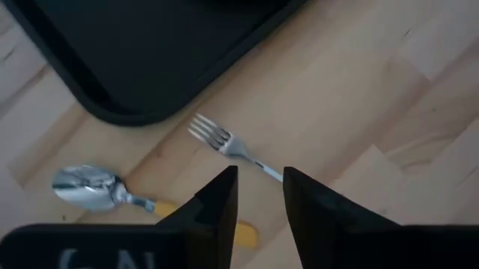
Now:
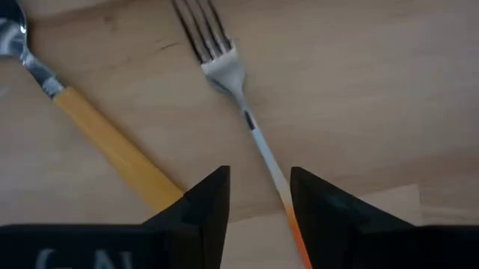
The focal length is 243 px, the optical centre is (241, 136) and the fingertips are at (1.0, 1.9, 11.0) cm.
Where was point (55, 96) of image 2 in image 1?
[153, 209]
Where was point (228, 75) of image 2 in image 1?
[235, 148]
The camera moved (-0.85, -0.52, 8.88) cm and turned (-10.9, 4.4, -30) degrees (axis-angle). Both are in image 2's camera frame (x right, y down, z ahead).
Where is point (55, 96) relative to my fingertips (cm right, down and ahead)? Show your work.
In image 1: (153, 209)
Lens distortion: small
Without the rotation = (153, 209) rotated by (10.9, -4.4, 30) degrees = (120, 106)
Parallax in x = 120 - 55 = 65 px
Pixels from centre = 120 - 241 = -121 px
Depth = (focal length * move right - pixels from centre * move ahead) / parallax = (243 * (-0.85) - (-121) * 8.88) / 65 = (-206.55 - (-1074.48)) / 65 = 867.93 / 65 = 13.4 cm
Right of the camera ~ -10.4 cm
Down from the camera ~ -2.3 cm
From the fingertips = (right, down, depth) - fingertips = (-10.4, -2.3, 13.4) - (1.0, 1.9, 11.0) = (-11.4, -4.2, 2.4) cm
Is that point where the fingertips would close? no
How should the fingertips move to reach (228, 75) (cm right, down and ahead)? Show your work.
In image 1: (235, 148)
Lens distortion: small
Without the rotation = (235, 148) rotated by (10.9, -4.4, 30) degrees = (224, 94)
Parallax in y = 94 - 75 = 19 px
Pixels from centre = 94 - 136 = -42 px
Depth = (focal length * move down - pixels from centre * move ahead) / parallax = (243 * (-0.52) - (-42) * 8.88) / 19 = (-126.36 - (-372.96)) / 19 = 246.6 / 19 = 13.0 cm
Right of the camera = (x - centre x) * depth / focal length = (228 - 241) * 13.0 / 243 = -0.7 cm
Down from the camera = (y - centre y) * depth / focal length = (75 - 136) * 13.0 / 243 = -3.3 cm
From the fingertips = (right, down, depth) - fingertips = (-0.7, -3.3, 13.0) - (1.0, 1.9, 11.0) = (-1.7, -5.2, 2.0) cm
Is that point where the fingertips would close? no
